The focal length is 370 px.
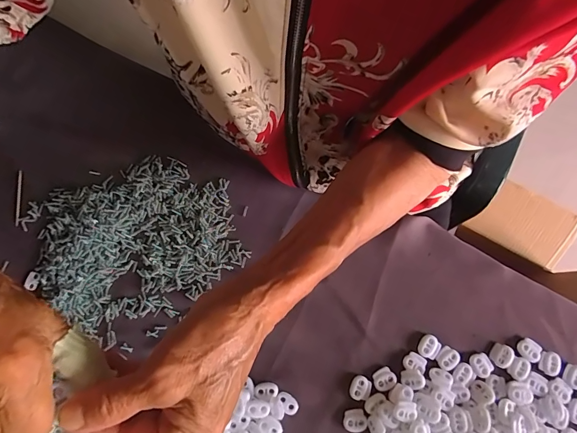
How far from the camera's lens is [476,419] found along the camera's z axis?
341 mm

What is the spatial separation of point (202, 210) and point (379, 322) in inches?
8.65

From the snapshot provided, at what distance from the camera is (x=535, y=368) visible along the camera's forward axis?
36.0 cm

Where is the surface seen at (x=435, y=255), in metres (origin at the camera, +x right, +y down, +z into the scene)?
(0.156, 0.041, 0.392)

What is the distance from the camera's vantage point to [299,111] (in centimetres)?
34.3

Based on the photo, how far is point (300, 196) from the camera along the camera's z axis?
0.408m

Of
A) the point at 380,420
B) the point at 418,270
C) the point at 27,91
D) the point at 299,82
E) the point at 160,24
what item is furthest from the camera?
the point at 27,91

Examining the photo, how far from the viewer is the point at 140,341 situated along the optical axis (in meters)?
0.370

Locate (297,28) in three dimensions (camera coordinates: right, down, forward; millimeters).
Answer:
(6, -129, 254)

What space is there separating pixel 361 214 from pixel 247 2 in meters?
0.166

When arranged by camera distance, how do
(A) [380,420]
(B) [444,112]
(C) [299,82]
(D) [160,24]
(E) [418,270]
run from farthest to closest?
1. (E) [418,270]
2. (A) [380,420]
3. (C) [299,82]
4. (D) [160,24]
5. (B) [444,112]

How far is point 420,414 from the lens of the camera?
0.340 metres

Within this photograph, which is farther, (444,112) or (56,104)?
(56,104)

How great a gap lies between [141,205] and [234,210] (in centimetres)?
10.0

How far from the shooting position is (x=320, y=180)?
1.218 feet

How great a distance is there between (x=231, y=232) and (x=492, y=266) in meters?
0.277

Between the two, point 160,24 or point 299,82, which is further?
point 299,82

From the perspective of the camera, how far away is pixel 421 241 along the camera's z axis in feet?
1.300

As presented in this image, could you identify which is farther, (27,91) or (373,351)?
(27,91)

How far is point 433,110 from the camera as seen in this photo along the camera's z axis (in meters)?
0.253

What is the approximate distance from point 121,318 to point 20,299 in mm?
198

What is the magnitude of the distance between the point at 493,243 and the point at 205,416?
686 millimetres

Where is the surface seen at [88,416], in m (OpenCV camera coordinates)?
(-0.098, 0.098, 0.181)
